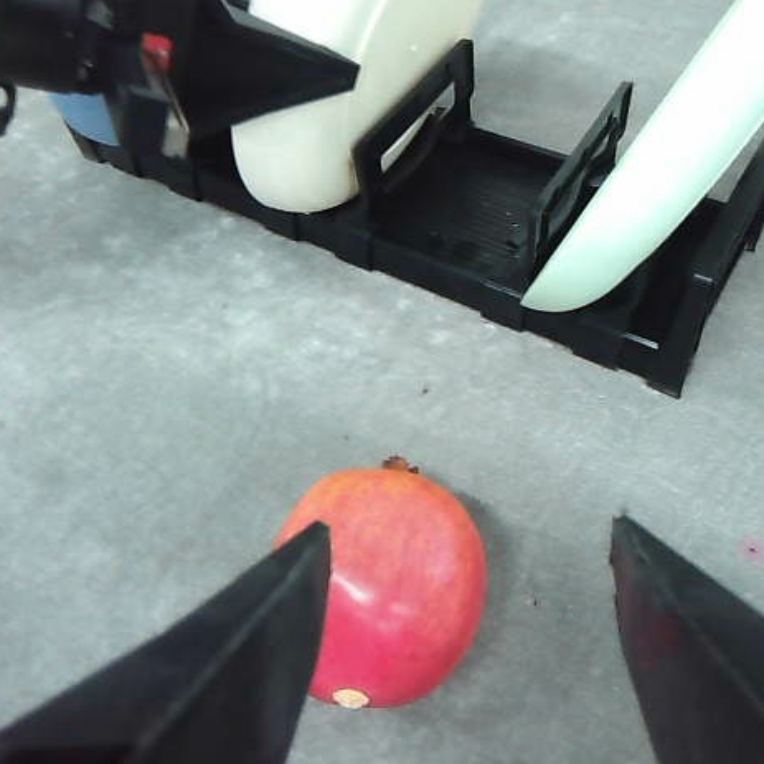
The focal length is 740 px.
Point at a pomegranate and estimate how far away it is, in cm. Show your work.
Position in the image: (390, 584)
Opposite edges: (360, 467), (416, 698)
Span in the image = √((416 - 360)² + (698 - 467)²) = 238 px
Real span ≈ 7.7 cm
Depth = focal length × real span / span in the image = 740 × 7.7 / 238 = 23.9 cm
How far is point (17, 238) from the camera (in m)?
0.436
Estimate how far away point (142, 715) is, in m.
0.071
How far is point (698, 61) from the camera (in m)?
0.222
